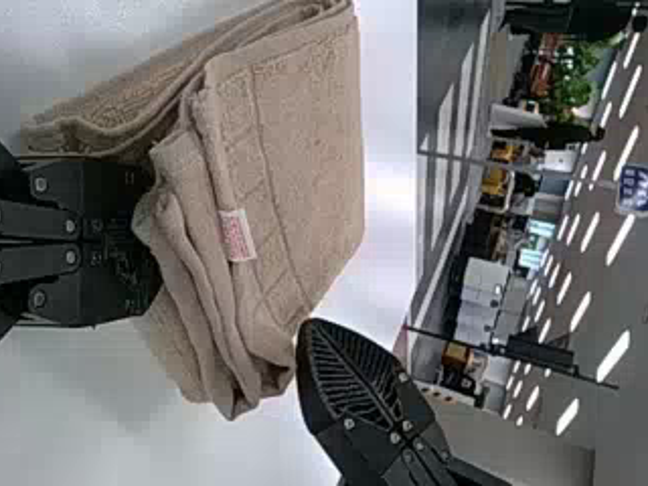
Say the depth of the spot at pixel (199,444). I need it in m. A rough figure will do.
0.30 metres.

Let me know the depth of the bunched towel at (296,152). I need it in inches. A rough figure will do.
9 inches.

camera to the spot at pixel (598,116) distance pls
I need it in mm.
9373 millimetres.

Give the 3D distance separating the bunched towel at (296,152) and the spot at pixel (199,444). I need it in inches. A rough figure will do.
8 inches.

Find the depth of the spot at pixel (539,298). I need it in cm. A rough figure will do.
872 centimetres.

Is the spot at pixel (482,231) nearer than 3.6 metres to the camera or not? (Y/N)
N.

